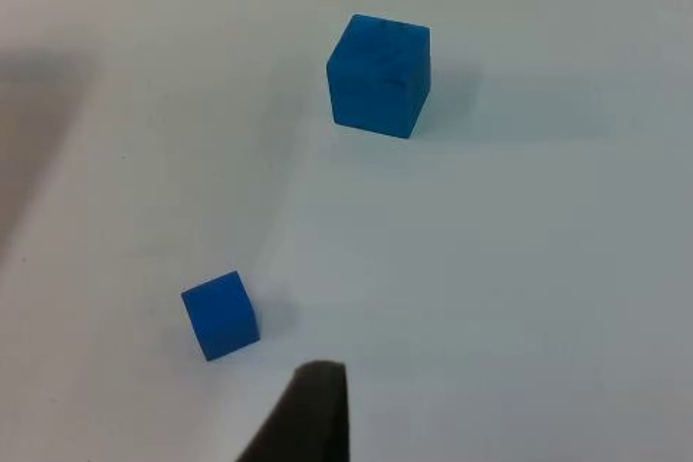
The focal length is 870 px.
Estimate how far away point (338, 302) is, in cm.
45.6
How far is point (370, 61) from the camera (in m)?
0.501
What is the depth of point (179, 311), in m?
0.458
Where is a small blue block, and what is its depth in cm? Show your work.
Pixel: (219, 307)
Edges: (208, 282), (235, 349)
Apparent size = sqrt((235 - 208)^2 + (349 - 282)^2) = 72 px
Physical size ≈ 3.6 cm
Depth = focal length * physical size / apparent size = 870 * 3.6 / 72 = 43.5 cm
